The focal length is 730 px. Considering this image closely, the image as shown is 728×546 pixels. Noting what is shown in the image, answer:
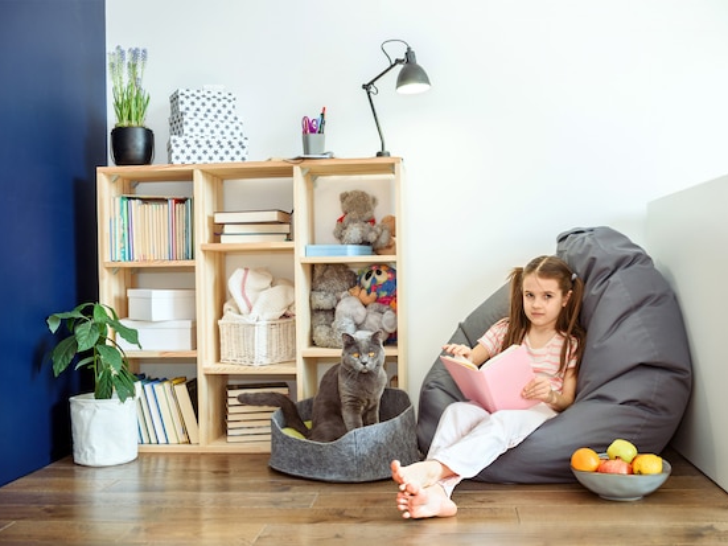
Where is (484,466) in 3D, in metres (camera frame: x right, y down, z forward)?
(0.36, 0.58, 2.22)

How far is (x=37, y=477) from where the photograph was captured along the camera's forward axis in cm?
255

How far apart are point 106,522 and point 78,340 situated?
2.59ft

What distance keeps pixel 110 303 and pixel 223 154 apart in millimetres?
772

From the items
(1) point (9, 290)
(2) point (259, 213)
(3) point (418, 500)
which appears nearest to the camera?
(3) point (418, 500)

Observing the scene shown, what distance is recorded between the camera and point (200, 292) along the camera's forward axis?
292cm

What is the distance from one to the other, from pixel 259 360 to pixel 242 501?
0.75 meters

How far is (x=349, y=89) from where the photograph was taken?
3169mm

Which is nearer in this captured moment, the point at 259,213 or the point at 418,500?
the point at 418,500

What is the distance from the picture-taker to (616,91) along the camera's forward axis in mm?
3030

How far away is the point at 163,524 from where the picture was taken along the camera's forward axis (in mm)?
2022

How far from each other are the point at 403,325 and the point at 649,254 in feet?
3.33

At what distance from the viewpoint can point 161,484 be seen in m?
2.44

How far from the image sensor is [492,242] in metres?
3.09

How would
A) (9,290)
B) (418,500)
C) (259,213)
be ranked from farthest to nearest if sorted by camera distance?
(259,213), (9,290), (418,500)

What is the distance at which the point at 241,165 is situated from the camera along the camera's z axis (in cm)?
290

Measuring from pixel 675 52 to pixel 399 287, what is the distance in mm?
1482

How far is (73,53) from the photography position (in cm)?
299

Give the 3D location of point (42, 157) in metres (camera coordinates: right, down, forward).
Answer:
(-1.21, -0.43, 2.74)

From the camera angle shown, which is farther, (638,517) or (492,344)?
(492,344)

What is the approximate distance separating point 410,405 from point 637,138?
4.70 feet

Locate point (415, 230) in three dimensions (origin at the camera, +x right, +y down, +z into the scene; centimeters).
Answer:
(22, -18, 313)

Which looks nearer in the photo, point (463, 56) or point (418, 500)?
point (418, 500)
